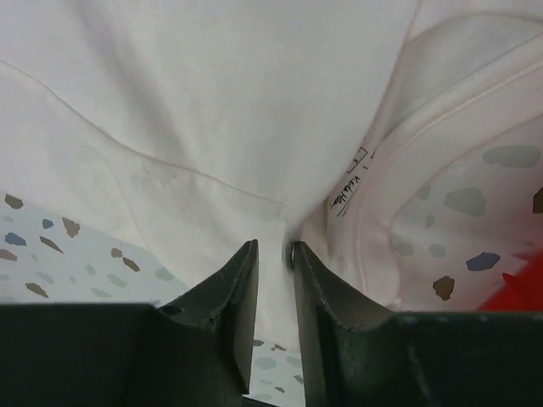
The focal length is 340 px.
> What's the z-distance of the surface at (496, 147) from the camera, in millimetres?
137
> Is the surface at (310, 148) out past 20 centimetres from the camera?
No
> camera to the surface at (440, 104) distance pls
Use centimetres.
12.9
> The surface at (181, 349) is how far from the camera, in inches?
1.9
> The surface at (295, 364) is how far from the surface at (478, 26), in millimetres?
243
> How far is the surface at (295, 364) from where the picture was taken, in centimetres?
26.1
